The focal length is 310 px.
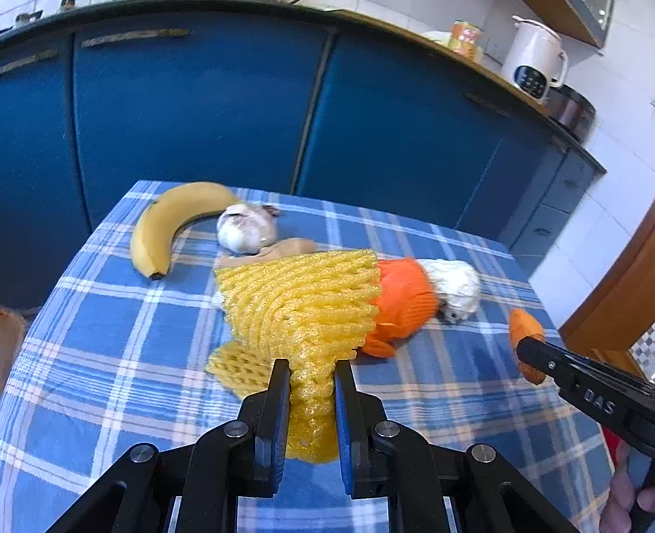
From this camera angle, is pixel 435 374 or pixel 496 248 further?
pixel 496 248

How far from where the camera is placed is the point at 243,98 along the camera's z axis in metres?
0.405

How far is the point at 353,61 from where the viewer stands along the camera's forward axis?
0.416 m

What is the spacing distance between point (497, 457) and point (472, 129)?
2.249 feet

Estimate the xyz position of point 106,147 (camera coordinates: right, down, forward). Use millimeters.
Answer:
(-331, -189, 361)

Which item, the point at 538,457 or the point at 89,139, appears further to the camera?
the point at 89,139

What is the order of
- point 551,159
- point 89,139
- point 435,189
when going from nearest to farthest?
point 89,139 → point 435,189 → point 551,159

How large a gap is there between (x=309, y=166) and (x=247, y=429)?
50.7 cm

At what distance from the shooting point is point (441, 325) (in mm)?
271

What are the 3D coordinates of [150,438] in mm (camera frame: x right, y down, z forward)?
(-102, 98, 139)

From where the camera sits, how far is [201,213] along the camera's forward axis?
11.51 inches

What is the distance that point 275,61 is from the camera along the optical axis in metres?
0.381

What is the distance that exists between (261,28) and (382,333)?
424 mm

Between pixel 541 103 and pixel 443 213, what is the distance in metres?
0.533

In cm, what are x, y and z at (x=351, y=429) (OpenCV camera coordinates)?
(0.7, 4.3, 7.3)

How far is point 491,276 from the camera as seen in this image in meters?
0.365

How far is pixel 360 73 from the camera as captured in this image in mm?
433

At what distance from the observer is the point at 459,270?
26.2cm

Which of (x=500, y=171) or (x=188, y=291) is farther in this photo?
(x=500, y=171)

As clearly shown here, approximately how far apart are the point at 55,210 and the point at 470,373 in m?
0.626

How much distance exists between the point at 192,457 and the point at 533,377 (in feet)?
0.736

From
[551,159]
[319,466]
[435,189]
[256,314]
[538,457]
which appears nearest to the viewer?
[256,314]

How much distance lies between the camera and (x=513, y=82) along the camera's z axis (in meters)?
0.688
